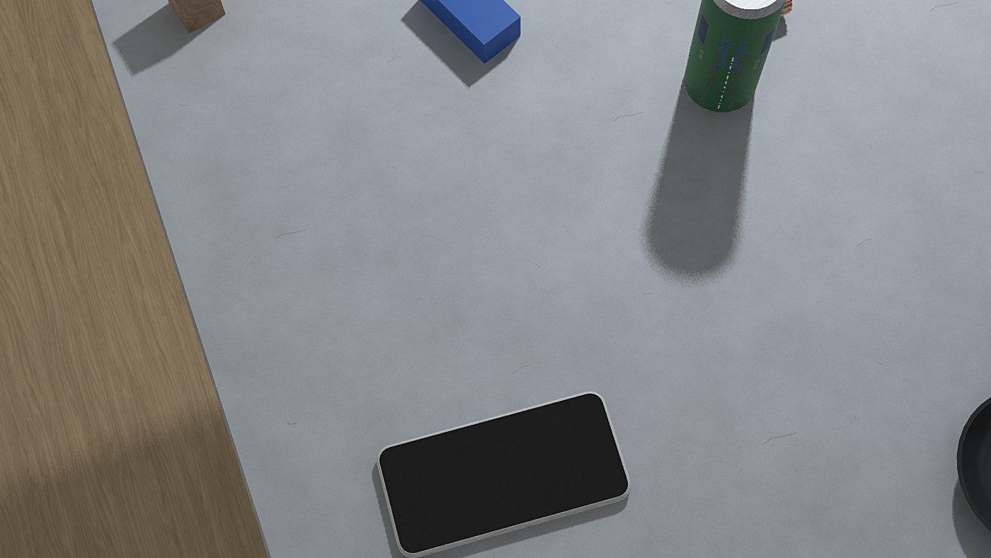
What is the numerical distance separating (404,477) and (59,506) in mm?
926

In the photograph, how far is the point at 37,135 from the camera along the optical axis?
1867mm

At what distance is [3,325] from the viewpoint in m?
1.77

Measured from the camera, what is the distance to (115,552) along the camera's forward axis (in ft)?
5.45

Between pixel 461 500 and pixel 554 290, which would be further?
pixel 554 290

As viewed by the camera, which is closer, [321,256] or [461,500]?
[461,500]

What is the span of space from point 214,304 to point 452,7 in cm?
27.5

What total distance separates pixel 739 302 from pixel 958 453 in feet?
0.57

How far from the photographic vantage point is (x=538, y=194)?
98.0 centimetres

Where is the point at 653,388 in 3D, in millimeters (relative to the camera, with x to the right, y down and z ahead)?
(106, 73, 927)

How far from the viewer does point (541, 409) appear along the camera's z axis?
2.997 ft

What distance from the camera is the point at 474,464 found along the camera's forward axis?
35.44 inches

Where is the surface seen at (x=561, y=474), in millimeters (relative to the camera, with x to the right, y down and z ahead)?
(43, 127, 897)

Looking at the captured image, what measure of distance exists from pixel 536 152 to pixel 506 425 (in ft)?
0.68

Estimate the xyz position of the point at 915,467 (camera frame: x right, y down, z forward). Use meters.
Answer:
(0.275, 0.123, 0.906)

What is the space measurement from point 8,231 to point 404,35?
0.98 m

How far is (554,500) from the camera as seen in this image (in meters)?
0.89

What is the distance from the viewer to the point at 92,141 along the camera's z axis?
1863 millimetres

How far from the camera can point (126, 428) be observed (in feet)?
5.63

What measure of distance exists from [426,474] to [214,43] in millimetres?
368
